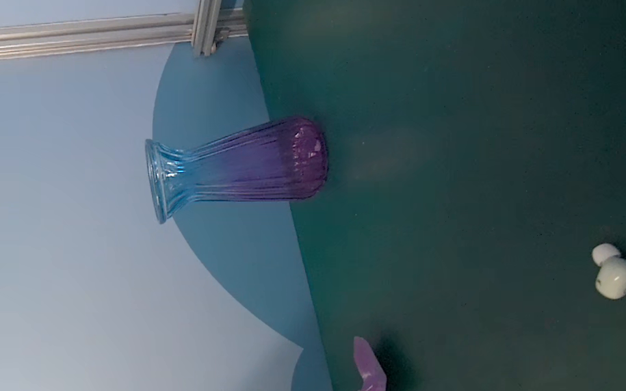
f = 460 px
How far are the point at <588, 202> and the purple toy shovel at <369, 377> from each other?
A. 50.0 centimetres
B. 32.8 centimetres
B

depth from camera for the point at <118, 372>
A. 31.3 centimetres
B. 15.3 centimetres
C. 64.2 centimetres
C

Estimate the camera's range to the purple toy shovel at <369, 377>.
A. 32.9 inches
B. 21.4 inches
B

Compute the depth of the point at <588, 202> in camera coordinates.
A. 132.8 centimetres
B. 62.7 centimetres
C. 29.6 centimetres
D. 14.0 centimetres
C

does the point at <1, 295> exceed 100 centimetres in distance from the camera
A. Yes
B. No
B

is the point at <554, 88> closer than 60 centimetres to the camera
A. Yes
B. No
A

